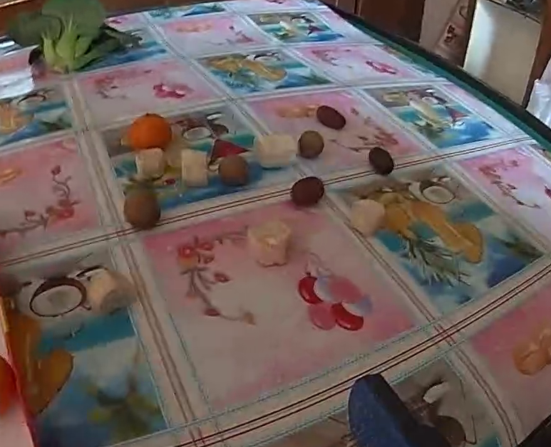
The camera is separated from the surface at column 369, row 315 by 237mm.
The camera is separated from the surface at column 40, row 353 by 192mm.
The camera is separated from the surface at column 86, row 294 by 226mm.
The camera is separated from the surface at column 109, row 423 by 171mm.
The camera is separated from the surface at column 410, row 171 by 359mm.
